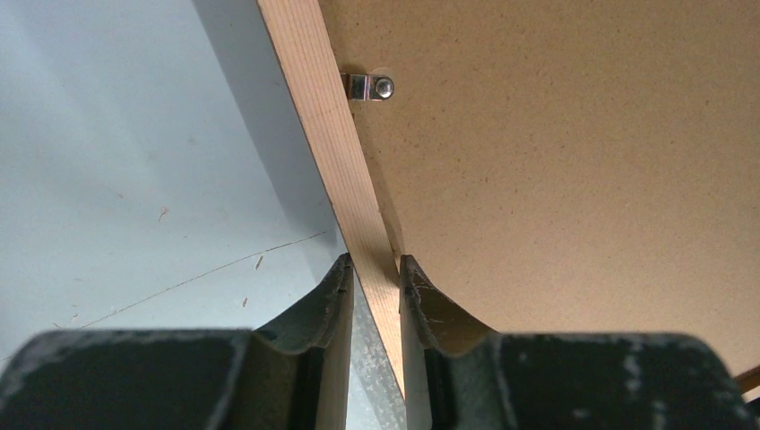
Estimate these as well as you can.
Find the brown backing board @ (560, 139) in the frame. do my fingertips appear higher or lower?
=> In the frame, the fingertips appear lower than the brown backing board @ (560, 139).
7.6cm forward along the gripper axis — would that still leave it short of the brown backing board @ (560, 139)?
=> no
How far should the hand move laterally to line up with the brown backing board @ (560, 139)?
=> That's 7.3cm right.
